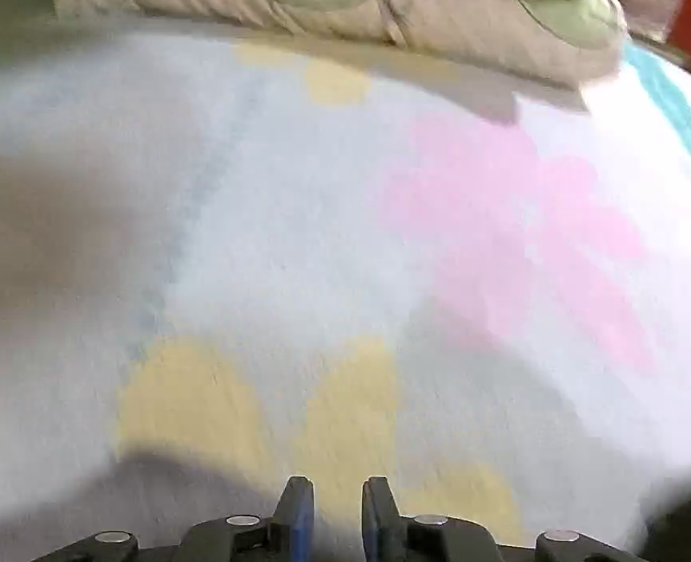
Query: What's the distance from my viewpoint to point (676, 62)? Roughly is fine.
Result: about 100 cm
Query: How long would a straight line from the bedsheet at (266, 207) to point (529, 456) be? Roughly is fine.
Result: about 22 cm
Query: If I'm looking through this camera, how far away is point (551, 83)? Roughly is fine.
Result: about 67 cm
